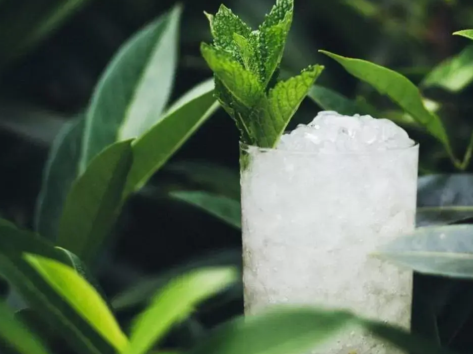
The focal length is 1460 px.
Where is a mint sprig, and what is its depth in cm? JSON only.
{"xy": [257, 72], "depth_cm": 59.6}
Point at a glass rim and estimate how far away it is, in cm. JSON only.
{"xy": [328, 152], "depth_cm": 58.5}
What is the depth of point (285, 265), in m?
0.590
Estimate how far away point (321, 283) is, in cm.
58.8
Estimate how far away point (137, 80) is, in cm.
71.5
